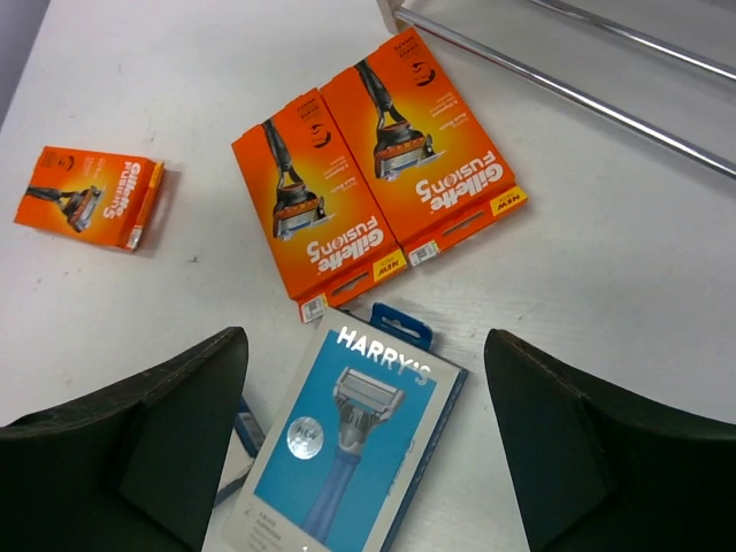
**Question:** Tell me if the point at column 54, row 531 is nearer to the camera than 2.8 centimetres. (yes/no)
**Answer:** no

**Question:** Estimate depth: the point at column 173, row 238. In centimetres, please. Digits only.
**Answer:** 46.4

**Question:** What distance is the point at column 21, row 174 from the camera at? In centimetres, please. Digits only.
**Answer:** 58.1

